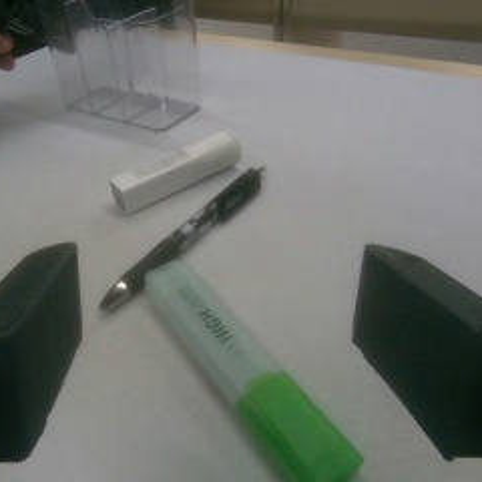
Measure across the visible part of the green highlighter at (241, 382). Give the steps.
Physical span ≈ 2.2 cm
Endpoints: (225, 397), (268, 358)
Span in the image = sqrt((268 - 225)^2 + (397 - 358)^2) = 58 px
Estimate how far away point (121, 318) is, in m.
0.214
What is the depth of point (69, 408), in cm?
17.9
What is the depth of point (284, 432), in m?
0.147
